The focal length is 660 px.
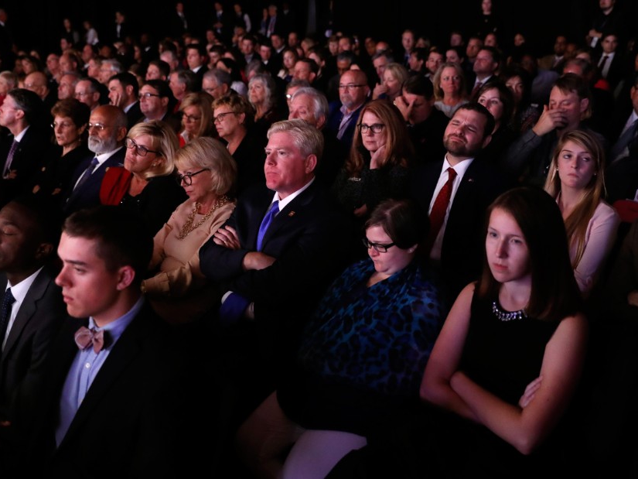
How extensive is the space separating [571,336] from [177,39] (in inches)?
472

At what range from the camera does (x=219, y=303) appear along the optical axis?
3176mm

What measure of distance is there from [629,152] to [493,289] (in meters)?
2.13

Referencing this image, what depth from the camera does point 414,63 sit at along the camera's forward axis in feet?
27.6

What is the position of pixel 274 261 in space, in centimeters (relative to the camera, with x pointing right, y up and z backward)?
(-19, -9, -274)

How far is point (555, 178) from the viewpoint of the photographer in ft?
10.3

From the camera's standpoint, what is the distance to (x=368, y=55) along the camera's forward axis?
10.2m

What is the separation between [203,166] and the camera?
330 centimetres

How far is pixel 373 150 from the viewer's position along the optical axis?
371cm

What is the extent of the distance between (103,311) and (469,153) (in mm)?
2105

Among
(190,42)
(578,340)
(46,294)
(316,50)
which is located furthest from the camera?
(190,42)

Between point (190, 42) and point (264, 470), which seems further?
point (190, 42)

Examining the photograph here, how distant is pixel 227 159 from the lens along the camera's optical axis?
339 centimetres

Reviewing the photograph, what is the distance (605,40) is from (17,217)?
312 inches

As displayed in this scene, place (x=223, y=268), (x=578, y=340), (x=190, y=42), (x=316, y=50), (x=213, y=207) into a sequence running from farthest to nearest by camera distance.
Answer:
(x=190, y=42)
(x=316, y=50)
(x=213, y=207)
(x=223, y=268)
(x=578, y=340)

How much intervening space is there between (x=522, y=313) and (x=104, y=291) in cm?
126

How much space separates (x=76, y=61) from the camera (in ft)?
29.7

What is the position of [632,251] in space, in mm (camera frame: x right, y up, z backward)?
(1298, -51, -2806)

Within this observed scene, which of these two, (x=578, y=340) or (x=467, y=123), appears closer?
(x=578, y=340)

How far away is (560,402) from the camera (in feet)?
6.28

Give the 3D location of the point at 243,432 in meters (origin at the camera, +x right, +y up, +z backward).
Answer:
(-0.28, -0.71, -2.43)

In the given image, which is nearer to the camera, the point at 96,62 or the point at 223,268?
the point at 223,268

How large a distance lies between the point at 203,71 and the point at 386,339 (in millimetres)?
6751
